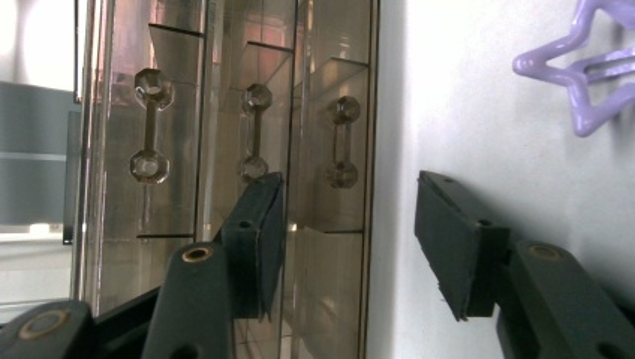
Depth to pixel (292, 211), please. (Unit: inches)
about 5.0 inches
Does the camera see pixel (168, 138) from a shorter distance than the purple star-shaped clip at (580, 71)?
nope
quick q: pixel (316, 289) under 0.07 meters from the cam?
nope
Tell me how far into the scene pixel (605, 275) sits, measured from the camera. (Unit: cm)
about 6.3 centimeters
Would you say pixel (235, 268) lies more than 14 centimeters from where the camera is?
nope
